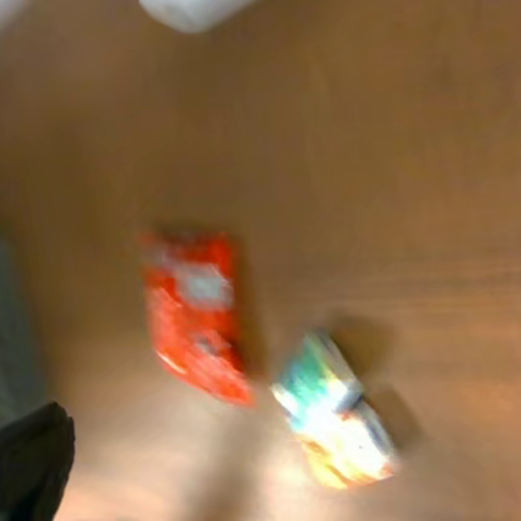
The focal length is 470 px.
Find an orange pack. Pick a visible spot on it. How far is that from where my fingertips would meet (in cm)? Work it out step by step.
Where the fingertips would meet: at (295, 431), depth ≈ 9.5 cm
Orange pack: at (190, 269), depth ≈ 46.3 cm
Forward = object depth − fingertip depth = 46.3 − 9.5 = 36.8 cm
Right of the fingertips ≈ -10.5 cm
Down from the fingertips ≈ -2.4 cm
Straight-line distance = √(forward² + right² + down²) = √(36.8² + (-10.5)² + (-2.4)²) = 38.3 cm
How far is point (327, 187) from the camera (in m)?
0.38
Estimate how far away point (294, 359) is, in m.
0.44
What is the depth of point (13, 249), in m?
0.66
